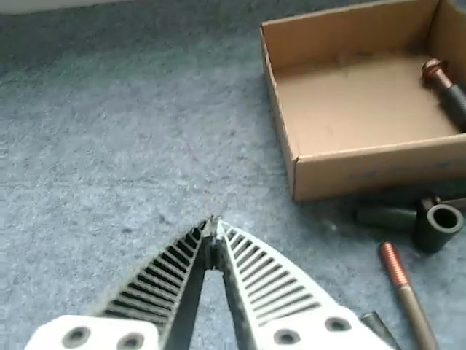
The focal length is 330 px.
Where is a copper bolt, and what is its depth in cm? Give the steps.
Position in the image: (434, 74)
Edge pixels: (427, 61), (441, 90)
Apparent size = √((441 - 427)² + (90 - 61)²) = 32 px
Actual size ≈ 2.7 cm
Depth = focal length · actual size / apparent size = 330 · 2.7 / 32 = 27.8 cm
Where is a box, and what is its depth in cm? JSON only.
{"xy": [360, 124], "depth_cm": 26.1}
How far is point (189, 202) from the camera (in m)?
0.251
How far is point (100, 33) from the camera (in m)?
0.406
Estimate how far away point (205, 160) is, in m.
0.271
